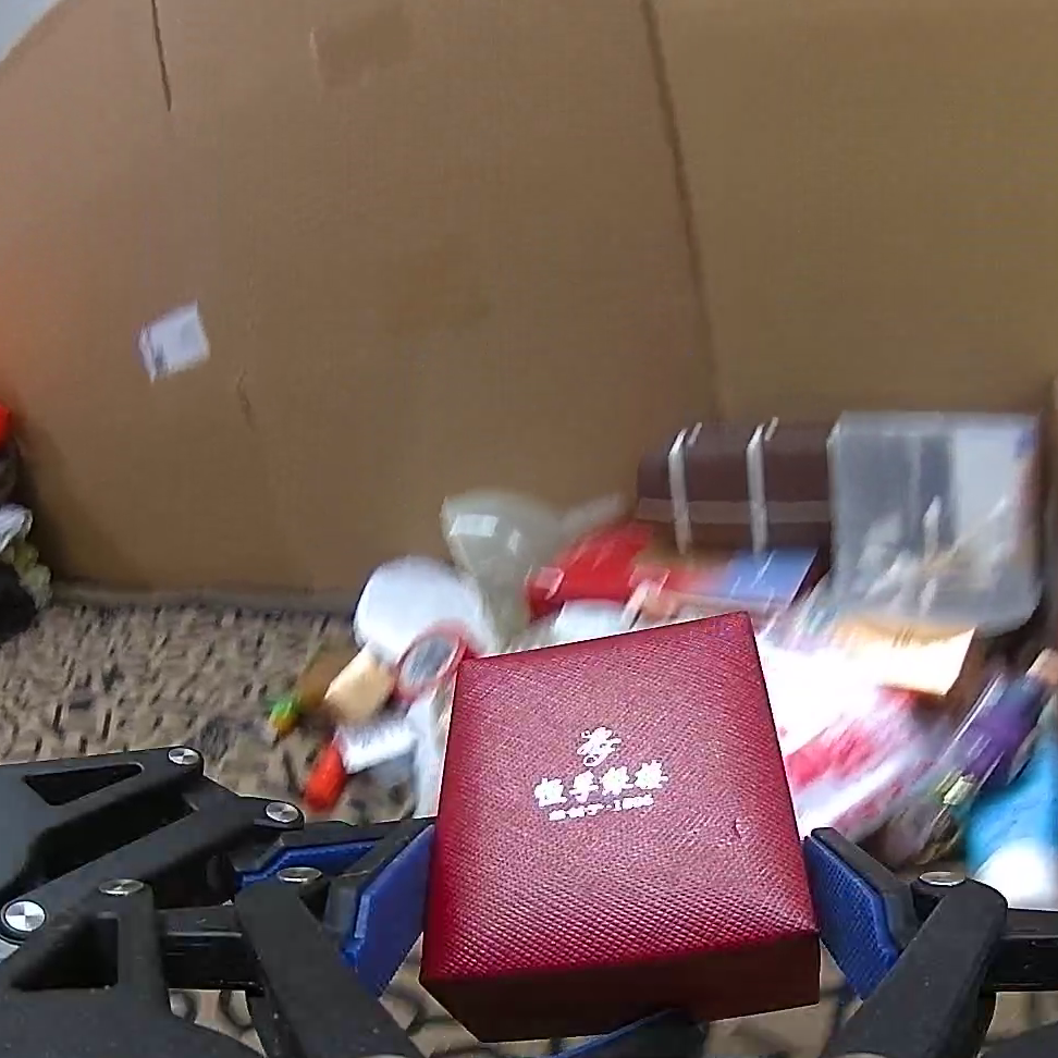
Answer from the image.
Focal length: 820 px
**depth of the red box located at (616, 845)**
12.4 cm.

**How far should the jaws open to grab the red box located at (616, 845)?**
5.9 cm.

